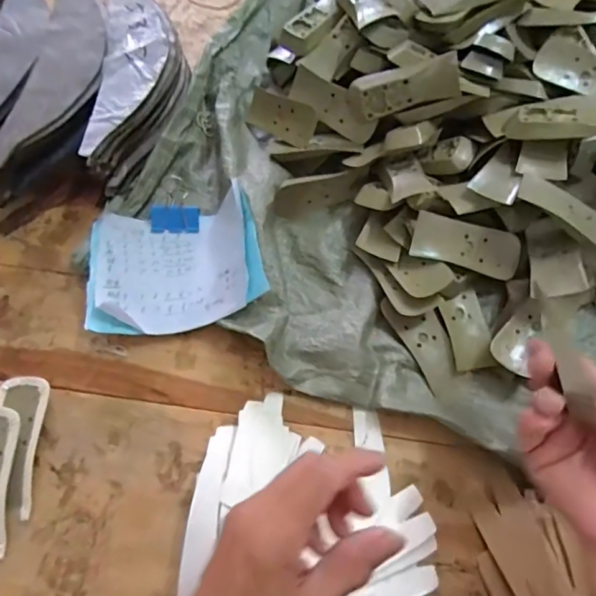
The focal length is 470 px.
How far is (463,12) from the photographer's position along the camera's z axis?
49.4cm

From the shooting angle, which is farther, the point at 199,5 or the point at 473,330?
the point at 199,5

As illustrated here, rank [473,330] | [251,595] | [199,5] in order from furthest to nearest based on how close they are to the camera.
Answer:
[199,5]
[473,330]
[251,595]

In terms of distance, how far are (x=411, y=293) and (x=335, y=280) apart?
0.08 metres

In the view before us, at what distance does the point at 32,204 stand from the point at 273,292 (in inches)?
12.35

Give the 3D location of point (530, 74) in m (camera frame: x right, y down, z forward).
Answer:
(0.245, -0.235, 0.494)

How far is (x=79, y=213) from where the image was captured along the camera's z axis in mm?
534

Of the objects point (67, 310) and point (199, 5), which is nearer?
point (67, 310)

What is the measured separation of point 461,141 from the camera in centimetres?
49.0

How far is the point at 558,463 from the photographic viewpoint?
300mm

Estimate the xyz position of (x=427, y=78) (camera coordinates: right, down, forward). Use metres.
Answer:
(0.127, -0.215, 0.460)

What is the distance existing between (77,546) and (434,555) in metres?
0.29

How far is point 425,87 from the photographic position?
1.525 feet

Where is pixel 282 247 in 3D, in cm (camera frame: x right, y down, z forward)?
(-1.7, -5.4, 49.7)

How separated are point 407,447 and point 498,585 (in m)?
0.12

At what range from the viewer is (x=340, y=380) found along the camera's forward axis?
1.402ft

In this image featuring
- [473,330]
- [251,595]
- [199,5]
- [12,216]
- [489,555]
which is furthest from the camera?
[199,5]

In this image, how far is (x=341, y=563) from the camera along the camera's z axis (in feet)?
0.76

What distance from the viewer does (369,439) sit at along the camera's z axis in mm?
418

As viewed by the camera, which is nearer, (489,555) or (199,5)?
(489,555)

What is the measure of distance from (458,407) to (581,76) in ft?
1.21

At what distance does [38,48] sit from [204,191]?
9.82 inches

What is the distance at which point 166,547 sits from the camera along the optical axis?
38.3cm
